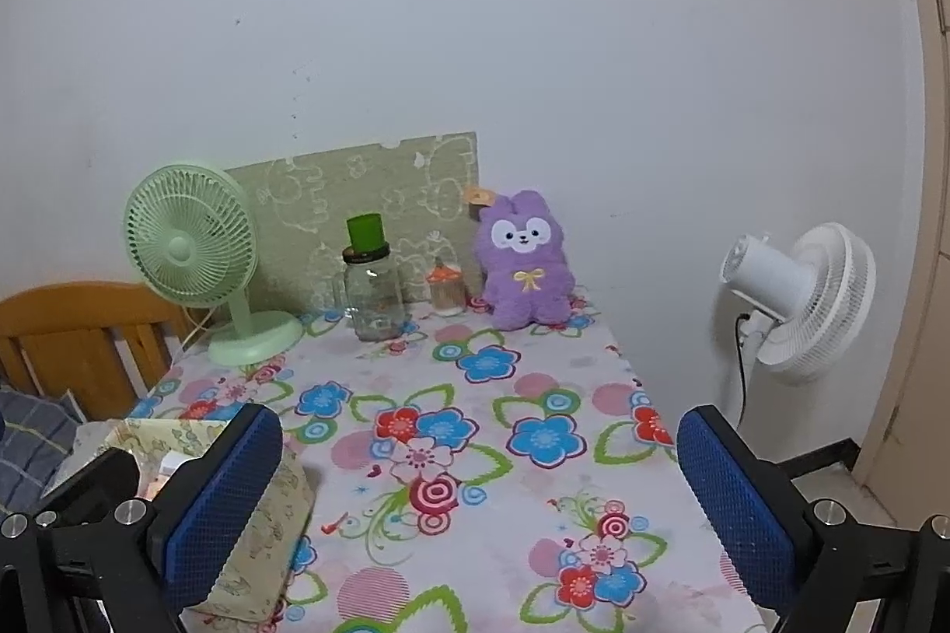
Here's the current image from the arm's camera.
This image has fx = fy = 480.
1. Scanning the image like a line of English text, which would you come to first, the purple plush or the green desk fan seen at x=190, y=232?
The green desk fan.
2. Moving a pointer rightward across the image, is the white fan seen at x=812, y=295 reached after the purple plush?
Yes.
